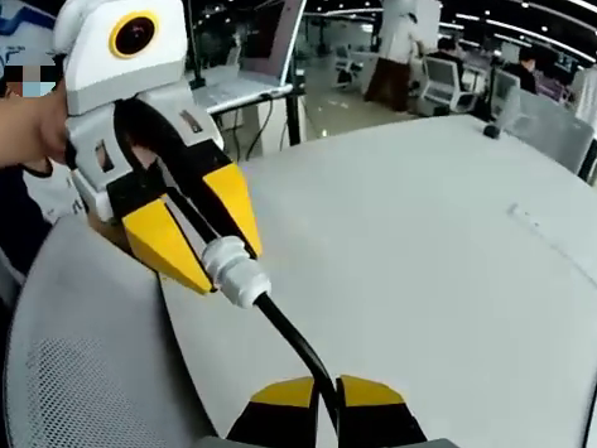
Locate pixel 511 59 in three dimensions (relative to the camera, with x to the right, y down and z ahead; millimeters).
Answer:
(2535, -2137, 2029)

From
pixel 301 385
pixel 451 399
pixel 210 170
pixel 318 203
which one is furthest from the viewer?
pixel 318 203

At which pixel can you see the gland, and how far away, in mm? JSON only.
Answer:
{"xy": [234, 273], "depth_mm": 109}

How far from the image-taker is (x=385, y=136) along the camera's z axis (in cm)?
65.9

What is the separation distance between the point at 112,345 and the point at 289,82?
1.841ft

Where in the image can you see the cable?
[289, 336]

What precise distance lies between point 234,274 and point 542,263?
457mm

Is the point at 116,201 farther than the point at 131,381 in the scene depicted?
No

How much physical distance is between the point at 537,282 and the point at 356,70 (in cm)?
425.1

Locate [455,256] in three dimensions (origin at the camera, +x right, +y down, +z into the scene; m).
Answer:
(0.217, 0.042, 0.326)

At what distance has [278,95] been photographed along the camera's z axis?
0.512 m

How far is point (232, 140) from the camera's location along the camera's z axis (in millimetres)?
2416

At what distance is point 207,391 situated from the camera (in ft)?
0.704

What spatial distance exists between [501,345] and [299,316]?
0.782ft

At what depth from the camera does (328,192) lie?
459mm

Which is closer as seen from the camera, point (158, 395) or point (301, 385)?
point (301, 385)

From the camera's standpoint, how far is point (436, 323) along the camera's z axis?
252 millimetres

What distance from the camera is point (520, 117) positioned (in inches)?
30.44

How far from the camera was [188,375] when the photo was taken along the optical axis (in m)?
0.244
